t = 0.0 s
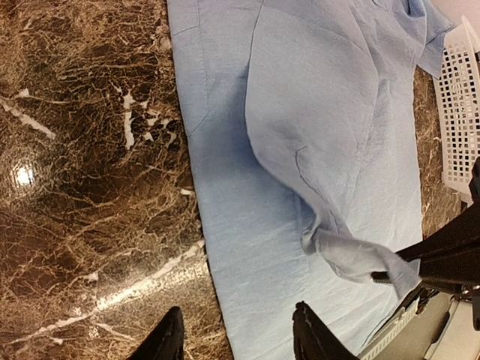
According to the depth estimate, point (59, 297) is 146 mm from the camera.
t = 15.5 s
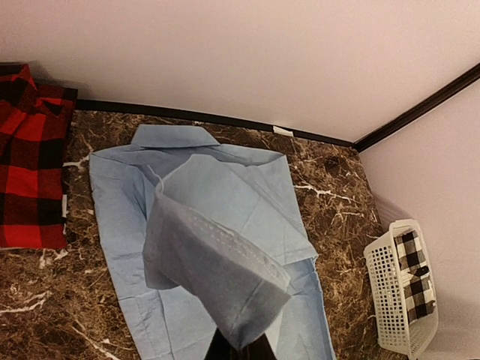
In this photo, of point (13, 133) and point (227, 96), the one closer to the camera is point (13, 133).
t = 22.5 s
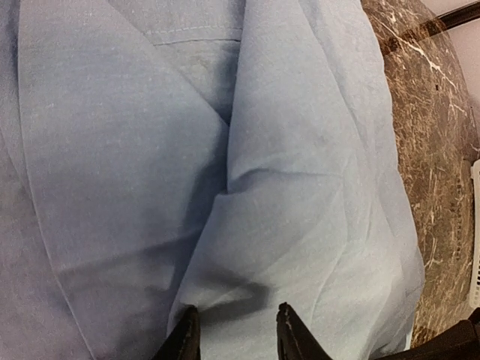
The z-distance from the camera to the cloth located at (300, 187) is 102 mm.
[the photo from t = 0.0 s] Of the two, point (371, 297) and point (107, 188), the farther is point (371, 297).
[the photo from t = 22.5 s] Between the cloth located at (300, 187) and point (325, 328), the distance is 81 mm.
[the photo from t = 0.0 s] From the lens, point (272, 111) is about 204 mm away.
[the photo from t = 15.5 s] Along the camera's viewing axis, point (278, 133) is 607 mm out.
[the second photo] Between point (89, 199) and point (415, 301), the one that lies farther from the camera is point (415, 301).
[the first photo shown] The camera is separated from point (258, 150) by 198 mm.
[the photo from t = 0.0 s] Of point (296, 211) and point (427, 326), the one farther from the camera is point (427, 326).
